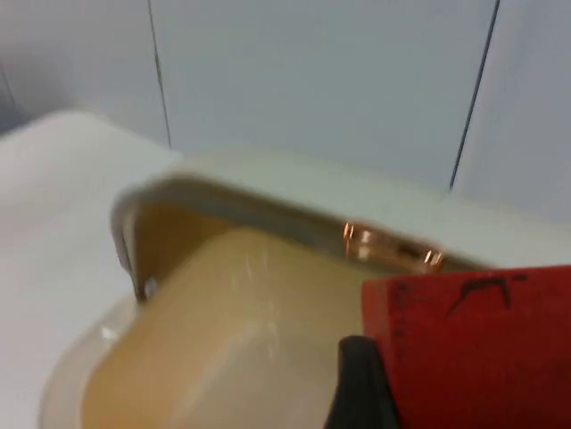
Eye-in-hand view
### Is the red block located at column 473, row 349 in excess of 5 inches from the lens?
Nope

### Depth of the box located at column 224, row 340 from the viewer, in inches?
Somewhere near 18.4 inches.

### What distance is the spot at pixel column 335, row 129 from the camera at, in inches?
Somewhere near 22.8 inches.

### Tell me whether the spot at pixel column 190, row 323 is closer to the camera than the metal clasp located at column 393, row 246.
Nope

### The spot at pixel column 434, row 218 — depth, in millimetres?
Approximately 554 millimetres.

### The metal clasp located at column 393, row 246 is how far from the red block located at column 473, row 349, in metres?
roughly 0.148 metres

